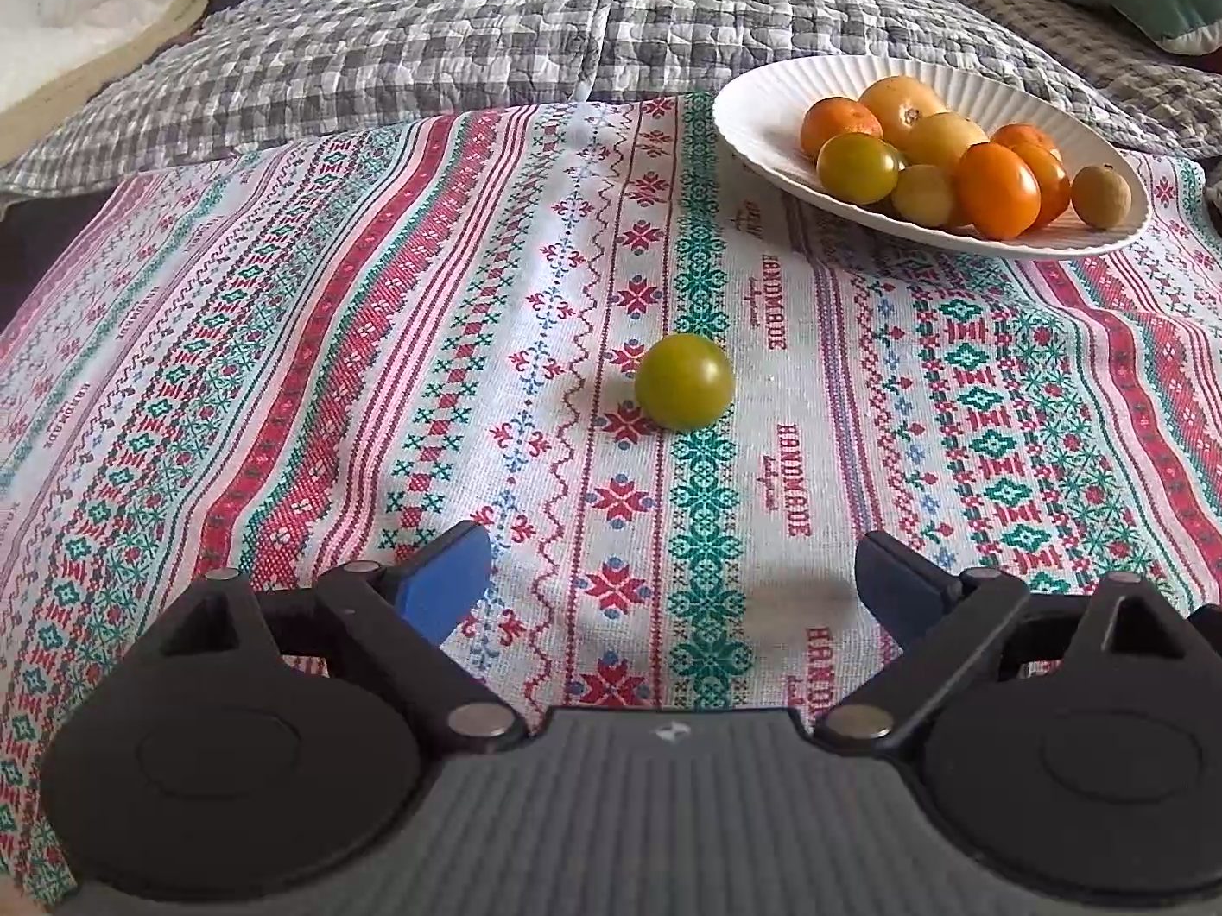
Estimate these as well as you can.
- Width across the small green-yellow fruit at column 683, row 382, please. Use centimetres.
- roughly 2.9 cm
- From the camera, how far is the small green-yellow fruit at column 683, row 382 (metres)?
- roughly 0.181 m
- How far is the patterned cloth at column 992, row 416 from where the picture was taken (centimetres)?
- roughly 19.0 cm
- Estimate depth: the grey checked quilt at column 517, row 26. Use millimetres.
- roughly 347 mm
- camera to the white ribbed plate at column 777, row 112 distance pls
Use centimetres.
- roughly 29.9 cm
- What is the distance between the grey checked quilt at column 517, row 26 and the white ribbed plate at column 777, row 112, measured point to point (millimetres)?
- roughly 178 mm
